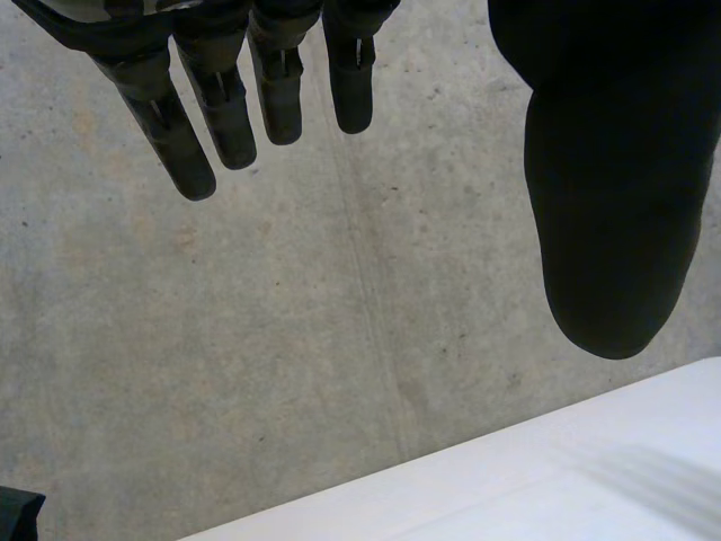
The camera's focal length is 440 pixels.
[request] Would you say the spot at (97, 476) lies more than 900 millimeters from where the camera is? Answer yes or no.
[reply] No.
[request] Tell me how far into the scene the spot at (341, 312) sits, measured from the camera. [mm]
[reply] 681 millimeters.
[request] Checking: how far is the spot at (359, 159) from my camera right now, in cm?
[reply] 69.9 centimeters.
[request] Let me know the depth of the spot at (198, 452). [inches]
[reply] 24.6 inches.
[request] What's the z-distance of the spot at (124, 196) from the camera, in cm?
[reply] 61.5 centimeters.
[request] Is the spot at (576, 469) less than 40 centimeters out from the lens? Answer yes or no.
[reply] No.
